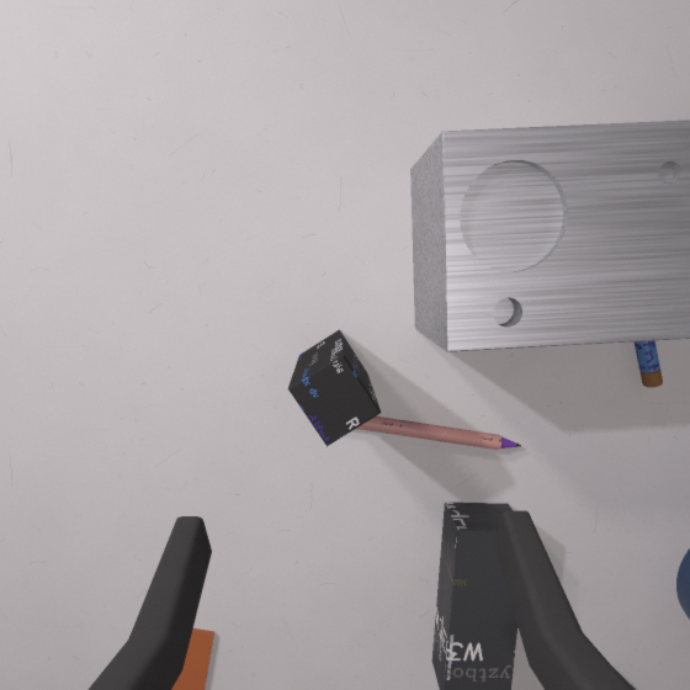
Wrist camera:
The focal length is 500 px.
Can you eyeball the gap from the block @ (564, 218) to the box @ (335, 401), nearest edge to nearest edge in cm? 3.5
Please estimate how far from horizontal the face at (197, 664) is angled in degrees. 0
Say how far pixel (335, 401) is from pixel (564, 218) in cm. 11.5
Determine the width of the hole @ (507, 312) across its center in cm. 1.2
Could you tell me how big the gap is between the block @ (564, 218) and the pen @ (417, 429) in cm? 5.1
